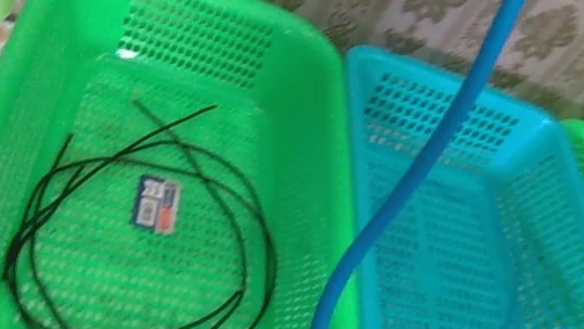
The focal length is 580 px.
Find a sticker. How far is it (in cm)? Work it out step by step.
Position in the image: (158, 195)
Edges: (137, 201), (176, 208)
Span in the image = √((176 − 137)² + (208 − 201)²) = 40 px
Physical span ≈ 3.3 cm
Depth = focal length × physical span / span in the image = 580 × 3.3 / 40 = 47.9 cm
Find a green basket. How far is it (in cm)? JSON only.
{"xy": [118, 27], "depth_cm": 53.5}
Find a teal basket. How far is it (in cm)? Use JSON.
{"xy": [498, 319], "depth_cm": 58.1}
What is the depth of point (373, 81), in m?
0.57
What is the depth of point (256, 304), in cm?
47.7
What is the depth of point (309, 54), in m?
0.55
